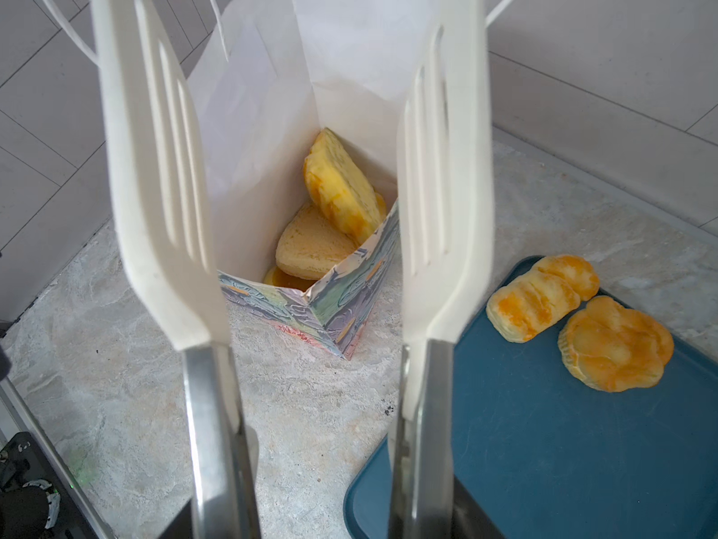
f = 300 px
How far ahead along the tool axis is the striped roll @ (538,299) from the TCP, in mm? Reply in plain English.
It's 219 mm.
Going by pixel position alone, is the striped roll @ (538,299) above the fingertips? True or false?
True.
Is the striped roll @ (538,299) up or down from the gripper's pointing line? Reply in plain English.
Go down.
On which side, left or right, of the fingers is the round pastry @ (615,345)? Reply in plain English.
Easy: right.
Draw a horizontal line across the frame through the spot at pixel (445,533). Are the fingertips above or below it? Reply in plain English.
In the frame, the fingertips are above the spot at pixel (445,533).
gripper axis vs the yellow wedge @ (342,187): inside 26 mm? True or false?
false
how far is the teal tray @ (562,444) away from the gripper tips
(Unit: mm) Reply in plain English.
Approximately 355 mm.
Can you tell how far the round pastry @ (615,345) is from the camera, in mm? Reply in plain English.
Depth: 295 mm.
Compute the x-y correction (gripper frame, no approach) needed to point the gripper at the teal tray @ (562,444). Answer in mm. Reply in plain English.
Move the gripper 256 mm right and 191 mm down.
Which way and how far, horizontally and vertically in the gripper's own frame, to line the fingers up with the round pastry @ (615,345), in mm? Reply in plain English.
Move 288 mm right and 89 mm down.
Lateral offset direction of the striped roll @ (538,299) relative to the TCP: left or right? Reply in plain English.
right
